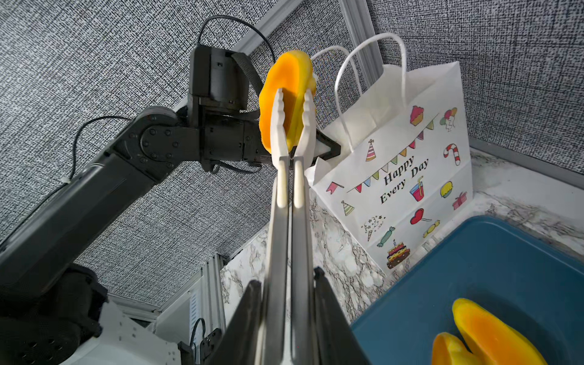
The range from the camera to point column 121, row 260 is 613 millimeters.
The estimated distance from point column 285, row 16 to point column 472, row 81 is 396 millimeters.
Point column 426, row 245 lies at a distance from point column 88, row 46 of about 715 millimeters.
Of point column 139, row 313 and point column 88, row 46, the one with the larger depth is point column 139, row 313.
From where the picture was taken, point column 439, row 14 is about 372 millimeters away.
